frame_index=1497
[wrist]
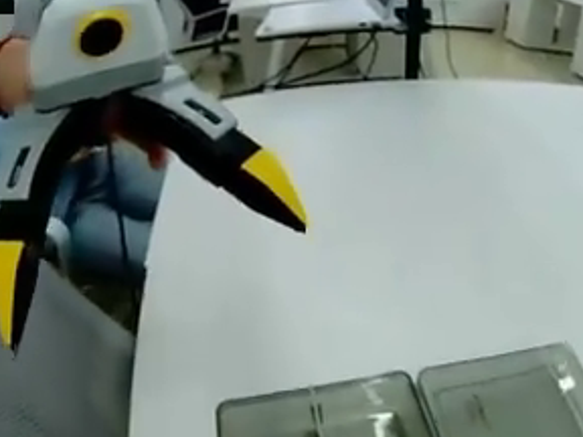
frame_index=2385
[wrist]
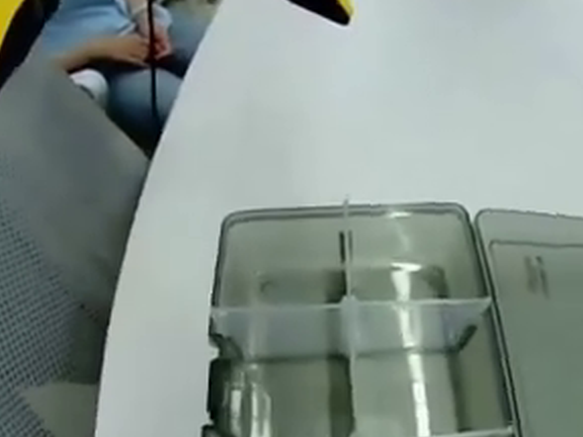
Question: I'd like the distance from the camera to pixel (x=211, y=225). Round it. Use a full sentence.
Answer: From the viewpoint of this photo, pixel (x=211, y=225) is 0.3 meters away.

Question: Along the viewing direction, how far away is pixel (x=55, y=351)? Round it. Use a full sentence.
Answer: Seen from the camera, pixel (x=55, y=351) lies at a depth of 0.2 meters.

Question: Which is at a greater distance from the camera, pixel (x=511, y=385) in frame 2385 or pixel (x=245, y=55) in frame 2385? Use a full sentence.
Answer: Comparing pixel (x=245, y=55) in frame 2385 and pixel (x=511, y=385) in frame 2385, the more distant object is pixel (x=245, y=55) in frame 2385.

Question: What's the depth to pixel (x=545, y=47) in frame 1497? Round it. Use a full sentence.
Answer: The photo places pixel (x=545, y=47) in frame 1497 at a depth of 3.8 meters.

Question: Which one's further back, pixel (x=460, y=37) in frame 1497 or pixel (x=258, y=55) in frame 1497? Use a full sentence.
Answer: Between pixel (x=258, y=55) in frame 1497 and pixel (x=460, y=37) in frame 1497, the one that lies farther from the camera is pixel (x=460, y=37) in frame 1497.

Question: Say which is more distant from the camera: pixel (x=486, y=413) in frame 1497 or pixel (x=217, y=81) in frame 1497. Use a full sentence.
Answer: Of pixel (x=486, y=413) in frame 1497 and pixel (x=217, y=81) in frame 1497, the more distant from the viewpoint is pixel (x=217, y=81) in frame 1497.

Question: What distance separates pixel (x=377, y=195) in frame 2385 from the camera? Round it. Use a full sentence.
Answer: From the lens, pixel (x=377, y=195) in frame 2385 is about 0.3 meters away.

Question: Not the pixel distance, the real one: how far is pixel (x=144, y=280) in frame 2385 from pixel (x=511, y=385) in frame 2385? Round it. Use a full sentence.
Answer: The 3D distance between pixel (x=144, y=280) in frame 2385 and pixel (x=511, y=385) in frame 2385 comes to 0.2 meters.

